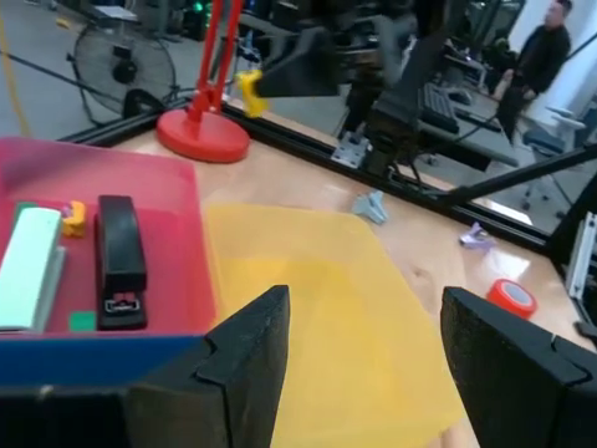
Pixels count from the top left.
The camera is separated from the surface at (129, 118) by 64cm.
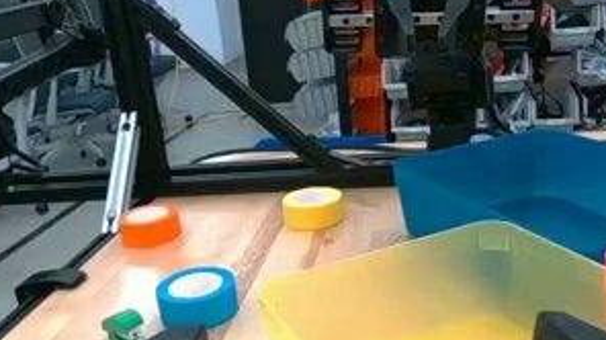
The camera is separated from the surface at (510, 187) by 67cm.
